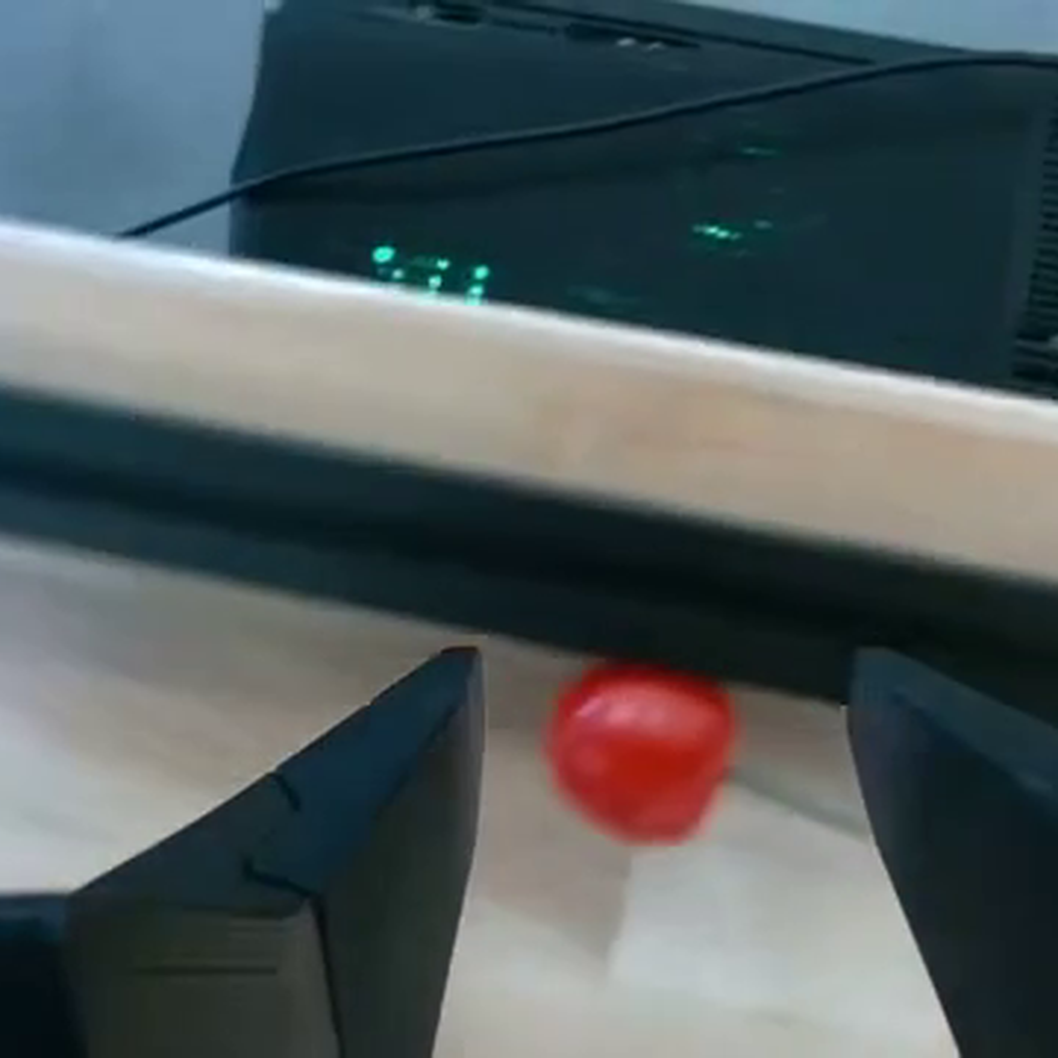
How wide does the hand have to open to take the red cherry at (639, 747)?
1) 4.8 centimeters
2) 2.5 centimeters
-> 2) 2.5 centimeters
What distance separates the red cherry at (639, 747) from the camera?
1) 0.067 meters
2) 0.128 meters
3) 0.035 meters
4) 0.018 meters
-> 2) 0.128 meters
